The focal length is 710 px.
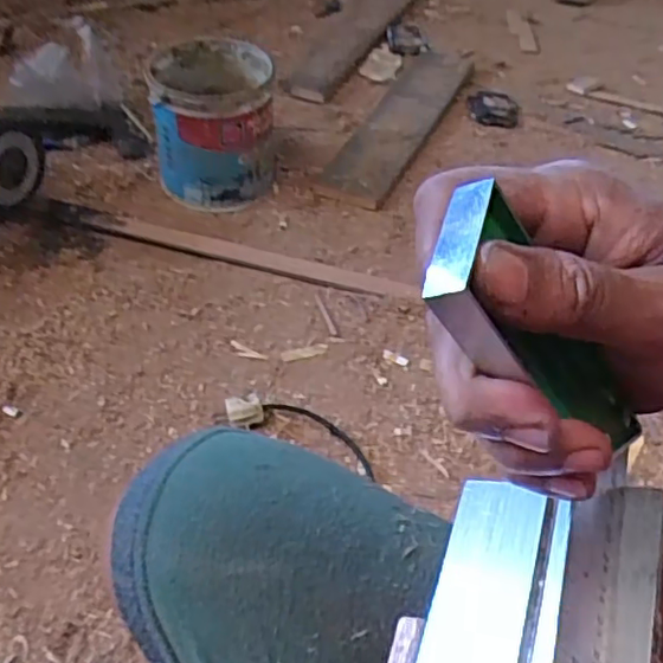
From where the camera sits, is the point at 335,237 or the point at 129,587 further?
the point at 335,237

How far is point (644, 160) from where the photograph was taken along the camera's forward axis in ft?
4.436

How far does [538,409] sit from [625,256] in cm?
5.2

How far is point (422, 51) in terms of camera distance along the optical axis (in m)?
1.622

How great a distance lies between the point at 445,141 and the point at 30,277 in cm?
77.3

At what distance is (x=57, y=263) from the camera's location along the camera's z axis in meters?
1.039

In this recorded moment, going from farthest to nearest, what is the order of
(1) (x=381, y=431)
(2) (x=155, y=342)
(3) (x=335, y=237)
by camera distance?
1. (3) (x=335, y=237)
2. (2) (x=155, y=342)
3. (1) (x=381, y=431)

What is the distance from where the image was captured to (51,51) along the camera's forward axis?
114.6 cm

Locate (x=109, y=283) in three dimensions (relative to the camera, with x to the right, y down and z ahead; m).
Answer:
(-0.319, -0.069, 1.016)

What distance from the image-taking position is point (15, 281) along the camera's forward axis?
0.993 meters

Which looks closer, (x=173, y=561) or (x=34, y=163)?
(x=173, y=561)

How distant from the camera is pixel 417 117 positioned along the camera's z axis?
1.355 m

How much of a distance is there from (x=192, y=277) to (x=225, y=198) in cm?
18.2

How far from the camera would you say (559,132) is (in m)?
1.395

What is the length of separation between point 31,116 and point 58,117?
0.157 ft

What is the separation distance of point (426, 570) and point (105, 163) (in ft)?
3.562

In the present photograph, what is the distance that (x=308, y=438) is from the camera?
0.833m

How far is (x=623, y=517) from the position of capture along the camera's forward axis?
0.233 metres

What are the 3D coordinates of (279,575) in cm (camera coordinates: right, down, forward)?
(-2.1, 10.2, 29.5)

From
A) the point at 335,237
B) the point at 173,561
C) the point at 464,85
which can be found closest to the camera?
the point at 173,561

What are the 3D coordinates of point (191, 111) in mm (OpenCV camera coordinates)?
(-201, -315, 1016)

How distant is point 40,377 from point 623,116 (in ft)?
4.032

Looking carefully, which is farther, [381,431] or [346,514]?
[381,431]
